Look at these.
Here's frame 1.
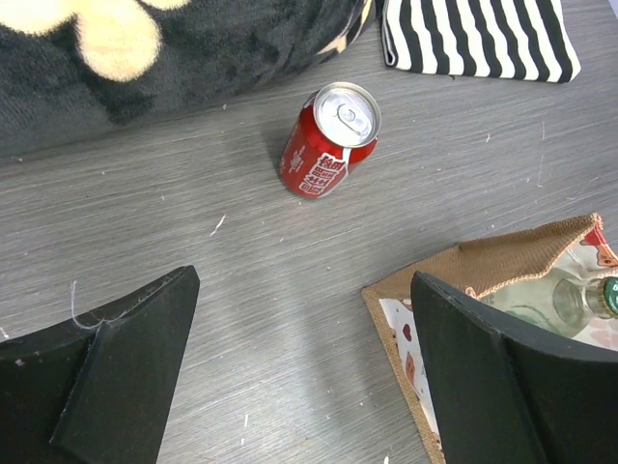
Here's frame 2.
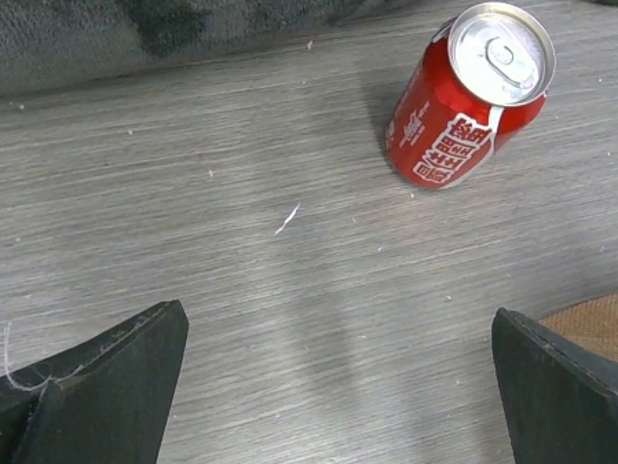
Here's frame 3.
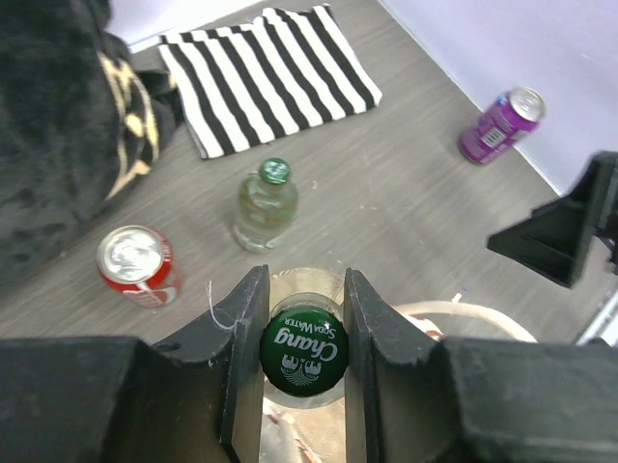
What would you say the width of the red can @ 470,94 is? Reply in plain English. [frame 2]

The breadth of the red can @ 470,94 is about 5.8 cm.

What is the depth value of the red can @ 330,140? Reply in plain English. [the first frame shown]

The camera depth at the red can @ 330,140 is 27.6 cm.

